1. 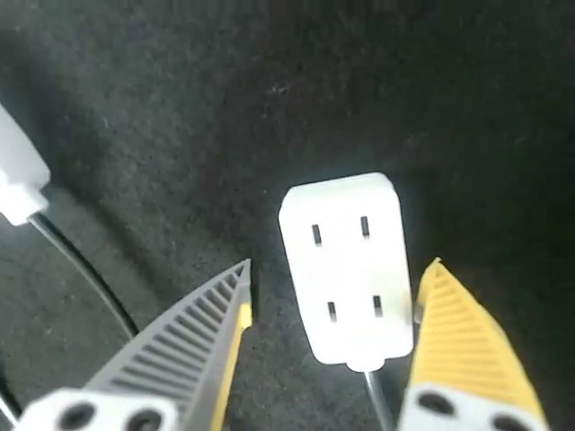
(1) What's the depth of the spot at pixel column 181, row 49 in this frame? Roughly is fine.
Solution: The spot at pixel column 181, row 49 sits about 11 centimeters away.
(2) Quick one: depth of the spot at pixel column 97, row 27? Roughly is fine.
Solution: Maybe 11 centimeters.
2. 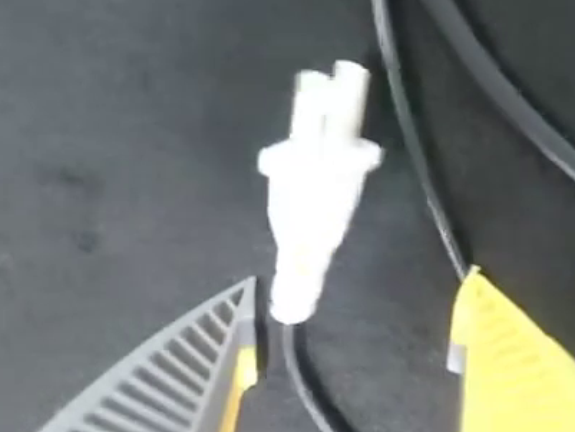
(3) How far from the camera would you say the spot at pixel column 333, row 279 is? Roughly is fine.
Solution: 14 centimeters, roughly.
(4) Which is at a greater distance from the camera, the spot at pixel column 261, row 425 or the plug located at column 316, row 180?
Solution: The spot at pixel column 261, row 425 is further.
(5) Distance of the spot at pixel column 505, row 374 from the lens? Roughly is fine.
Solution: 10 centimeters or so.
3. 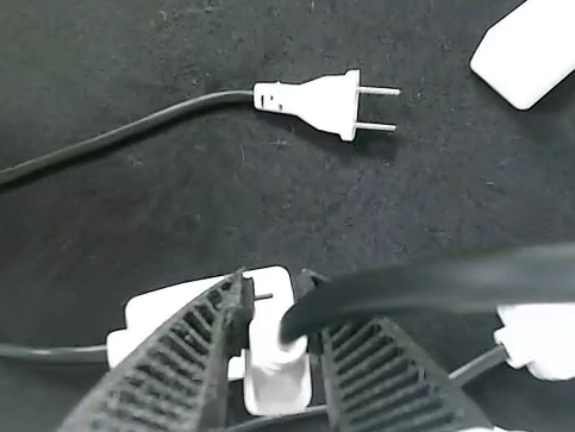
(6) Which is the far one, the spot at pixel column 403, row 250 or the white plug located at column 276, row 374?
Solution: The spot at pixel column 403, row 250, I'd say.
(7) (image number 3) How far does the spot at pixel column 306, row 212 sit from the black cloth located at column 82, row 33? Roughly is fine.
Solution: Somewhere around 11 centimeters.
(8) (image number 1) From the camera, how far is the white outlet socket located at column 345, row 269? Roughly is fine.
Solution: Looks like 10 centimeters.
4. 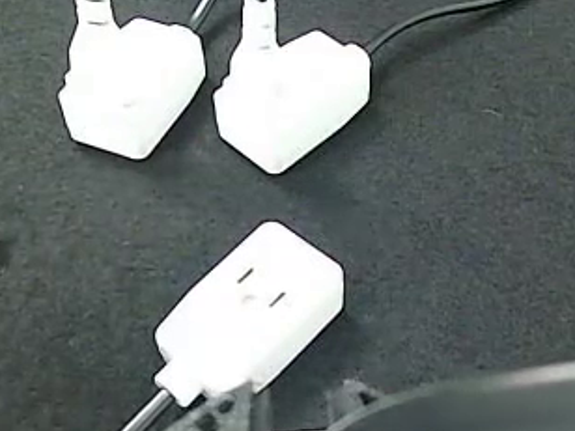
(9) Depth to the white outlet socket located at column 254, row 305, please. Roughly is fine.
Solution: The camera is 22 centimeters from the white outlet socket located at column 254, row 305.
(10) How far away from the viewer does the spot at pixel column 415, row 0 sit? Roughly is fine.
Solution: It's about 33 centimeters away.
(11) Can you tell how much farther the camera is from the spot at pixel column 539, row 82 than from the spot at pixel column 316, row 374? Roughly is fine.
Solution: Just about 7 centimeters.
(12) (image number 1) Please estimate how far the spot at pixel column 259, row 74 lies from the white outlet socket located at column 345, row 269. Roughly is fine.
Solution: It's about 6 centimeters.
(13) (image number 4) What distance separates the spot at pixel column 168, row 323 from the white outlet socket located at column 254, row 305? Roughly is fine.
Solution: Around 2 centimeters.
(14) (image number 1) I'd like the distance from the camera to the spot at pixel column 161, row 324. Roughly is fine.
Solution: Roughly 10 centimeters.
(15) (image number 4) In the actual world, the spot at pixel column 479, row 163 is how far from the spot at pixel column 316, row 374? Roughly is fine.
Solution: Looks like 9 centimeters.
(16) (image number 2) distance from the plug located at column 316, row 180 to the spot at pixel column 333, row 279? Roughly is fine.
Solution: Best guess: 3 centimeters.
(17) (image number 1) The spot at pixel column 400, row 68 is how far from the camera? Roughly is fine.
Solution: It's roughly 11 centimeters from the lens.
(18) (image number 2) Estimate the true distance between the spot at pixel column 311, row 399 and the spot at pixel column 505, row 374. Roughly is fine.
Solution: I'd say 6 centimeters.
